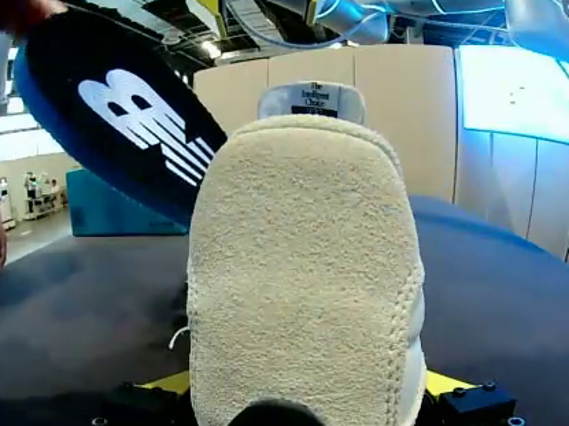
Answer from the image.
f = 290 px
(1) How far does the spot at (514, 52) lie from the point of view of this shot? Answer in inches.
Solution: 49.8 in.
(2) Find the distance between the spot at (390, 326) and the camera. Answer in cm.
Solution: 5.8 cm.
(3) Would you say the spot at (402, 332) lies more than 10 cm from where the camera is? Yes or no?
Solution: No.
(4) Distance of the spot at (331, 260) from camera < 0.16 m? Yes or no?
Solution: Yes.
